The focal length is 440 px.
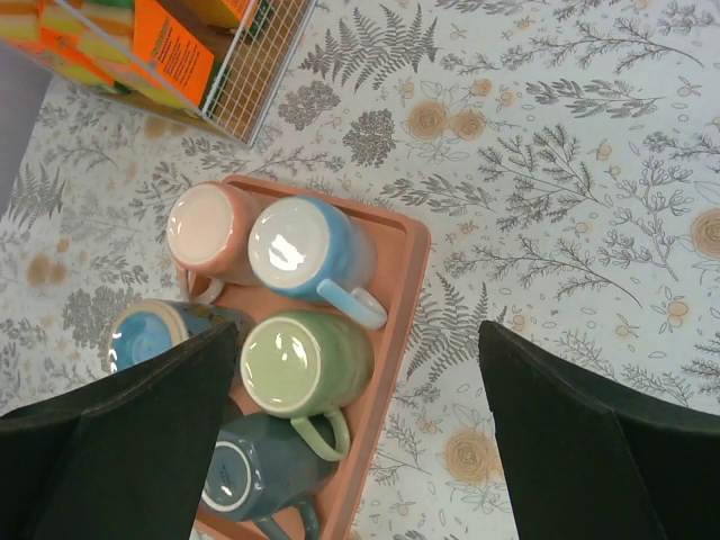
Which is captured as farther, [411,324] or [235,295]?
[235,295]

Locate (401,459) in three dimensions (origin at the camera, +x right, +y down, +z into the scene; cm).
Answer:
(3.6, 16.6, 39.5)

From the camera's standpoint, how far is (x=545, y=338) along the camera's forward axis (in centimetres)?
36.8

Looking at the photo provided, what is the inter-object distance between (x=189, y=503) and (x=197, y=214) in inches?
12.16

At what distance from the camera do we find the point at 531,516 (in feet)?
0.342

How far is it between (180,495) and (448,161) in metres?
0.375

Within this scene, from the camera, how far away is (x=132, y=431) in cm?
8.2

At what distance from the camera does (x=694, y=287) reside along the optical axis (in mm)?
335

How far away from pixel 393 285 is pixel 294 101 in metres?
0.244

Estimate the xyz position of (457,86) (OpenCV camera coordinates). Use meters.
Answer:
(0.094, -0.183, 0.427)

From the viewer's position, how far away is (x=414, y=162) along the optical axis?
0.431 meters

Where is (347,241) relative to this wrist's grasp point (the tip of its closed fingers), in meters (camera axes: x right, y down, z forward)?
(-0.009, -0.045, 0.199)

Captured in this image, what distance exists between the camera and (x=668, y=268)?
1.125 ft

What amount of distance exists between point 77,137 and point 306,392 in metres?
0.544

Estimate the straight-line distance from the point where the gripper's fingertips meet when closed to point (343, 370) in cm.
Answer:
19.7

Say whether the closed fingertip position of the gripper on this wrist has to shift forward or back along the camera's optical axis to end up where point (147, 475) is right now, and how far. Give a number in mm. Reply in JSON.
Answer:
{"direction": "back", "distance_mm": 61}

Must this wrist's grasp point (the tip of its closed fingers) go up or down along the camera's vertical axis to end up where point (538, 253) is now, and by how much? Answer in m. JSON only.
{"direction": "up", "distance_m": 0.037}

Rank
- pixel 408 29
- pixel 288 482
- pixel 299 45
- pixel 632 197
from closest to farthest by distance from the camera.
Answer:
pixel 288 482, pixel 632 197, pixel 408 29, pixel 299 45

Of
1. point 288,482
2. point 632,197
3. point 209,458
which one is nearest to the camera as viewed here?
point 209,458

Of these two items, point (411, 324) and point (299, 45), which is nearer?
point (411, 324)

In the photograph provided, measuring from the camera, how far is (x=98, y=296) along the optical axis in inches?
22.00

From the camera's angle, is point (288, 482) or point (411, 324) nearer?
point (288, 482)

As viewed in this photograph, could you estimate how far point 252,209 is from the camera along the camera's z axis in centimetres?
38.7

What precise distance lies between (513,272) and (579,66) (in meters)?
0.193

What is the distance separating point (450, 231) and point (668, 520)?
1.172ft

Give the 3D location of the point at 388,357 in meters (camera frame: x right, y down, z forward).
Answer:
(0.024, 0.071, 0.381)

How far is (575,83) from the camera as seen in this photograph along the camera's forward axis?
15.27 inches
